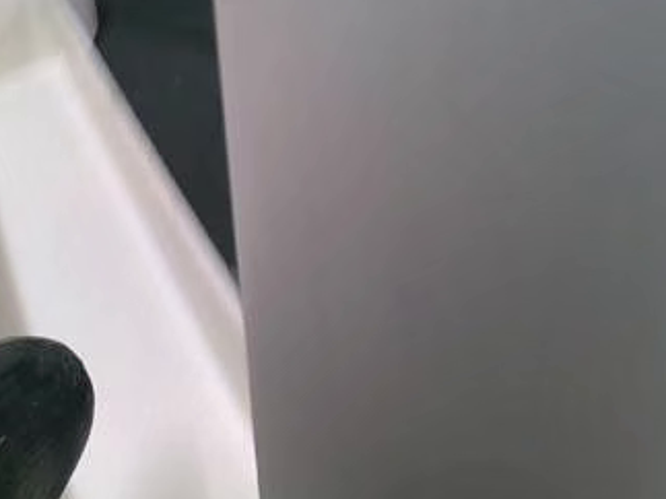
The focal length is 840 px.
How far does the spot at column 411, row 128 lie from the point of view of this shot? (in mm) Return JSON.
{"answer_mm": 47}

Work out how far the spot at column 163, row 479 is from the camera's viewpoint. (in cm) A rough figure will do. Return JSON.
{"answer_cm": 15}

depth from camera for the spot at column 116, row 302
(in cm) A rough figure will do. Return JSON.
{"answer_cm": 20}

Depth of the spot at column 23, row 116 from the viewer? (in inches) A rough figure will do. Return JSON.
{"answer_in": 11}

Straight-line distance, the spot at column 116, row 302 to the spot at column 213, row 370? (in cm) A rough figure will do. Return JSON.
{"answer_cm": 4}

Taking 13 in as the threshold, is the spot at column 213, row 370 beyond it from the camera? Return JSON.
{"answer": false}

